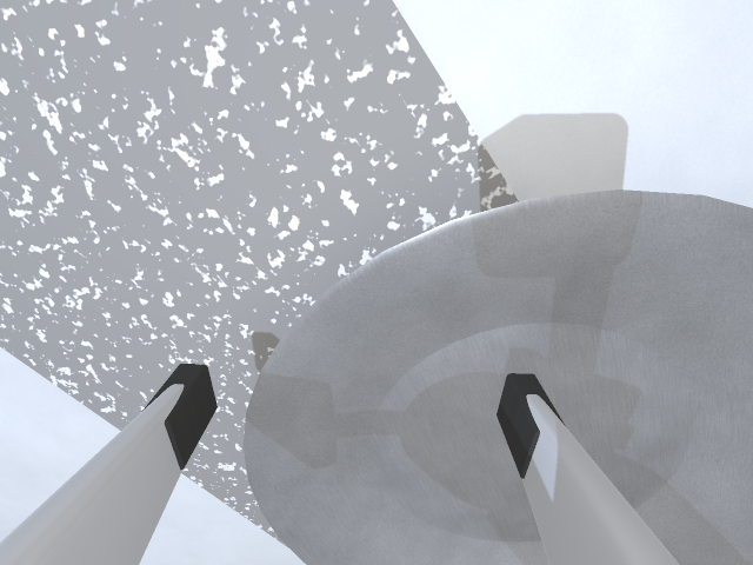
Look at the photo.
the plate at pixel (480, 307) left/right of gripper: right
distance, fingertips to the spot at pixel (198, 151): 100 millimeters
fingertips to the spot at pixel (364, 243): 53 millimeters
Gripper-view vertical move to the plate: up
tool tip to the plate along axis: 21 millimeters
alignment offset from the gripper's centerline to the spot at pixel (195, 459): 94 millimeters to the left / 85 millimeters down
